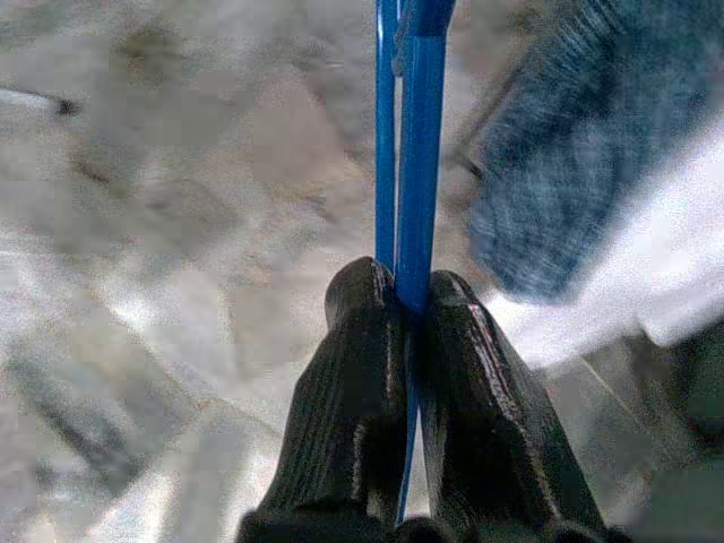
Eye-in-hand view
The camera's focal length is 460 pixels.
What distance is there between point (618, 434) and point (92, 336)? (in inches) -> Approx. 38 in
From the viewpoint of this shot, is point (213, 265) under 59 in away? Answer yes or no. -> Yes
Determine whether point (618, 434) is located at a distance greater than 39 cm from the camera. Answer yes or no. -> Yes
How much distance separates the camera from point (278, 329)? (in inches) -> Approx. 32 in
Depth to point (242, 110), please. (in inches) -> Approx. 38 in
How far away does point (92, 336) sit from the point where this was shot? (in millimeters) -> Approx. 734 mm
